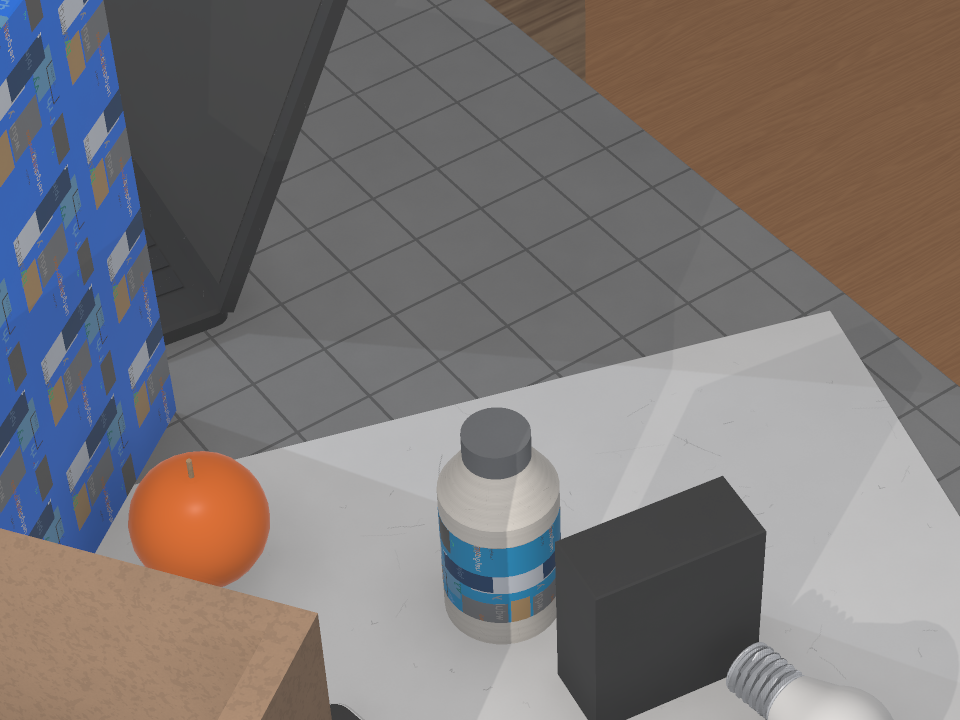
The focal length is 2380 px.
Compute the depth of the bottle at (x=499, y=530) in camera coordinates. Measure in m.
1.010 meters
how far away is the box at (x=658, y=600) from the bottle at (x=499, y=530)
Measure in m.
0.076 meters
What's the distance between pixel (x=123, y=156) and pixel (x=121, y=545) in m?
0.186 meters
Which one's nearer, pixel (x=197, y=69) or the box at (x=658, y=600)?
the box at (x=658, y=600)
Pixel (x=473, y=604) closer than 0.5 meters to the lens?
no
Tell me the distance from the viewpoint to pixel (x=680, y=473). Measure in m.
1.133 meters
